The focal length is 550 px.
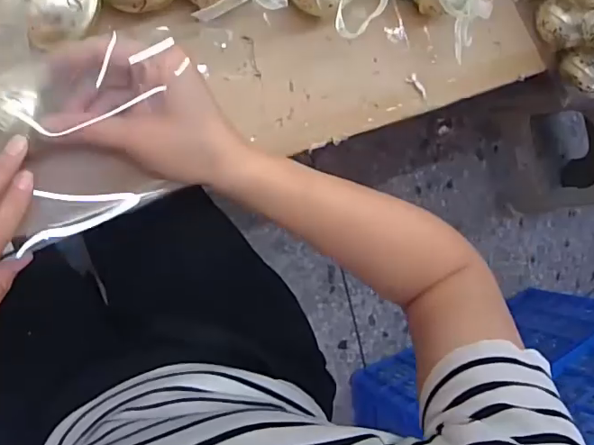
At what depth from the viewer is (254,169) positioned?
33.5 centimetres

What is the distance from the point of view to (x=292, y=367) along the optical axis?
0.584 metres

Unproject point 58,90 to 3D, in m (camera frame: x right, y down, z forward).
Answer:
(-0.153, -0.084, 0.325)

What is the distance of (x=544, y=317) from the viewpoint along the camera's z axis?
1369 millimetres

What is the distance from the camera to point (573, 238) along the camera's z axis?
5.305 feet

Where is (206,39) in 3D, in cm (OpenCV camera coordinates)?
(-6.4, -13.3, 38.4)

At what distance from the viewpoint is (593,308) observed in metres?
1.283

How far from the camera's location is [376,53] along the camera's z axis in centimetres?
43.4

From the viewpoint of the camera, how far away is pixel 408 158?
1.347 metres

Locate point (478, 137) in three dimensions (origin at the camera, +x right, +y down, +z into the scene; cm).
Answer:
(48.8, -20.7, 140.6)

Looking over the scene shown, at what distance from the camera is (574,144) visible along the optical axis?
159.3cm

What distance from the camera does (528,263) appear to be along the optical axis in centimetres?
153.0
